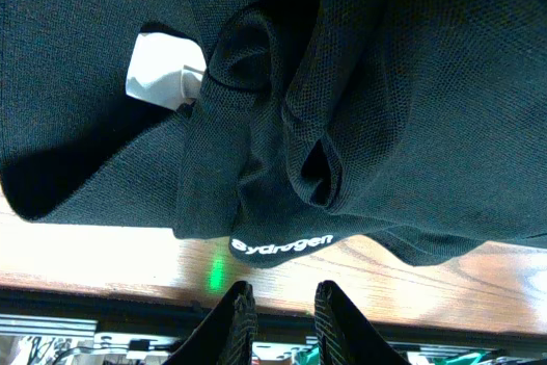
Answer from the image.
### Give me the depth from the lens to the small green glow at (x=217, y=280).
Approximately 27.7 cm.

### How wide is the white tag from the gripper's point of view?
Approximately 2.5 cm.

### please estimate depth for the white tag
Approximately 12.3 cm.

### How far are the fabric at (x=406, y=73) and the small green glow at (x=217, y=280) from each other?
Approximately 23.3 cm.

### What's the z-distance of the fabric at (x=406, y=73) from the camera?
Approximately 9.6 cm.

